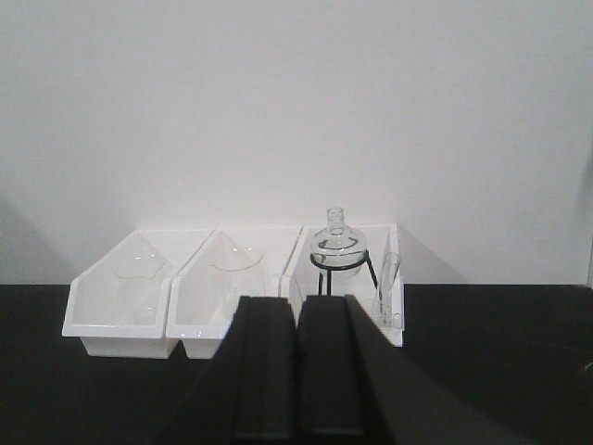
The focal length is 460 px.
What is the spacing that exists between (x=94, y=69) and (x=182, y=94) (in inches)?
6.08

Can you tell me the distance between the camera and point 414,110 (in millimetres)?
685

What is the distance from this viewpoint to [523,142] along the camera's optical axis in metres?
0.674

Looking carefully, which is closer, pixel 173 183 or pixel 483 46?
pixel 483 46

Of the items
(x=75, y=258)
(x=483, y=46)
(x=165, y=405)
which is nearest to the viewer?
(x=165, y=405)

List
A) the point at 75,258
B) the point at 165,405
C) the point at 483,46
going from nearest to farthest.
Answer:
1. the point at 165,405
2. the point at 483,46
3. the point at 75,258

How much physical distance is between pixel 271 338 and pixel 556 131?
69.7 centimetres

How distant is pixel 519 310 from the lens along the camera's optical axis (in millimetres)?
631

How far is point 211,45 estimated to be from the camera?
72.7 centimetres

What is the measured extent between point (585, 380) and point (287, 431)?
1.865 feet

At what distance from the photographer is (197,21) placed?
721mm

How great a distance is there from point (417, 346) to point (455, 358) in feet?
0.150

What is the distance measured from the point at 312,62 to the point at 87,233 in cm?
52.2

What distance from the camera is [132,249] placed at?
2.619 ft

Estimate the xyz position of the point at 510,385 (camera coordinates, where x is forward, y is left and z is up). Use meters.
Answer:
(0.508, -0.235, -0.197)

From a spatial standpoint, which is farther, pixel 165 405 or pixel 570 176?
pixel 570 176

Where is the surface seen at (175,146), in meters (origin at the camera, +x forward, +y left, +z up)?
(0.783, 0.205, 0.102)

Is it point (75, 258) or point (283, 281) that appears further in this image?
point (75, 258)

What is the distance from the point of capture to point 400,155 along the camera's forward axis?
26.92 inches

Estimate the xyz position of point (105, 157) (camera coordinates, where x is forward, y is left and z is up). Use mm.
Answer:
(827, 342, 89)

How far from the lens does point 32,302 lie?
886mm

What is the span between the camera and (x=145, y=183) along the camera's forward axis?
79.2 cm

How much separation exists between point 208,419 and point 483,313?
626 mm
